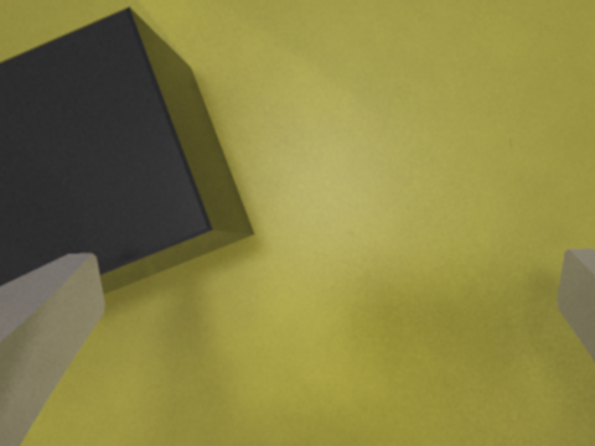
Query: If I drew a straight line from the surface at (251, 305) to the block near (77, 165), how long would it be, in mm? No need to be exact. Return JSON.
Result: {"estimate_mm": 63}
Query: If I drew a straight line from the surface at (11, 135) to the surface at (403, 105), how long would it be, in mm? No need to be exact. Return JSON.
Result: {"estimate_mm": 100}
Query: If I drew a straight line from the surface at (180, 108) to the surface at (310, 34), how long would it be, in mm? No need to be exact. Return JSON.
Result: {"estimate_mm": 51}
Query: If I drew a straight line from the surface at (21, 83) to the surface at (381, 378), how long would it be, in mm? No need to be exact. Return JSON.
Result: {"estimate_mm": 117}
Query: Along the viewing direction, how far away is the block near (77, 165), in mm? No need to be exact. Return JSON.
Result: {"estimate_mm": 125}
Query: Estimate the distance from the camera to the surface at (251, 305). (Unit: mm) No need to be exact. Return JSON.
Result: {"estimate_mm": 163}
